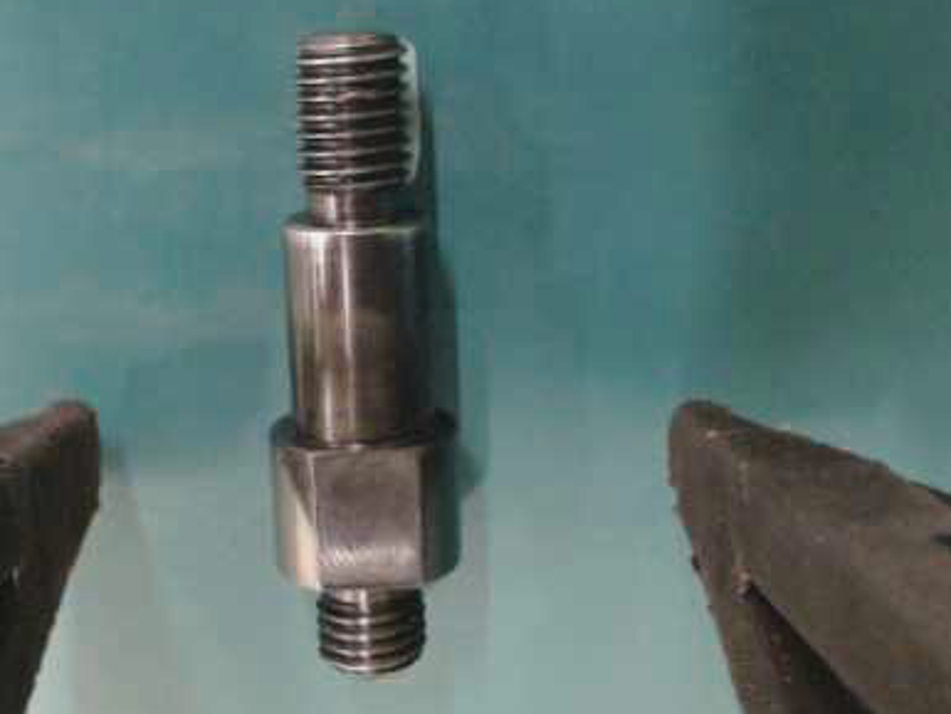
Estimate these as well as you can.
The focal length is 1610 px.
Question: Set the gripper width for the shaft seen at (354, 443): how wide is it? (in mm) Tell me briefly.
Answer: The width of the shaft seen at (354, 443) is 15 mm.

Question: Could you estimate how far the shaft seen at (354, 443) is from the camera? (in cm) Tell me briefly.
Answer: The z-distance from the camera to the shaft seen at (354, 443) is 16 cm.

